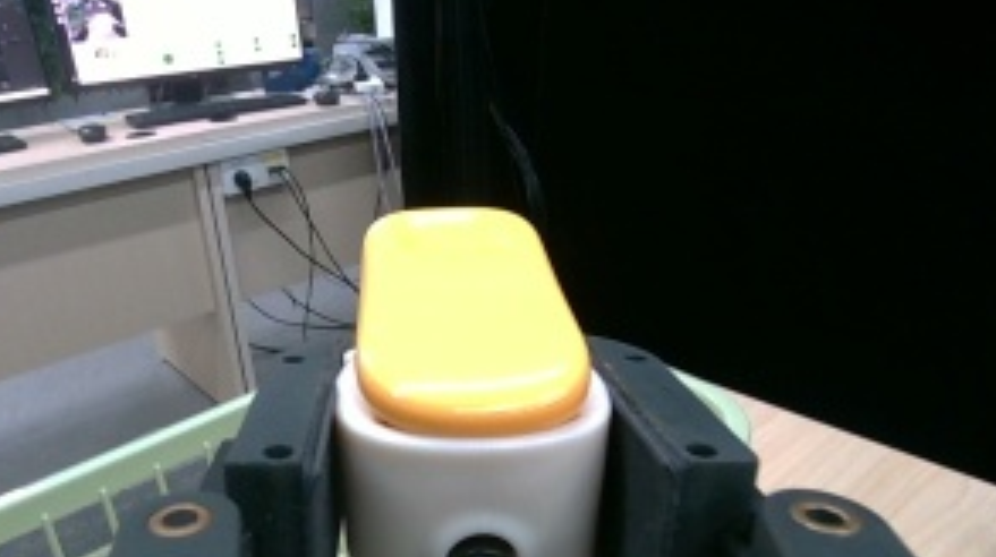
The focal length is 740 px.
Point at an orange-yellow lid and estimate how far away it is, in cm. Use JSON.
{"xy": [474, 361], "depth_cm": 8.2}
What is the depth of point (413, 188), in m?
1.663
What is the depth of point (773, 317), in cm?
125.0
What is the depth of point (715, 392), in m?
0.682
